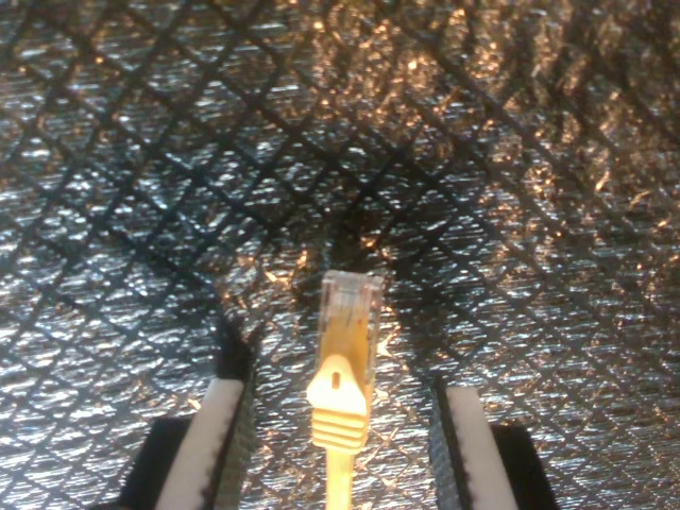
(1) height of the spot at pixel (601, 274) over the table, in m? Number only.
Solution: 0.000
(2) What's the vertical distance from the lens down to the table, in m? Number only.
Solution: 0.118
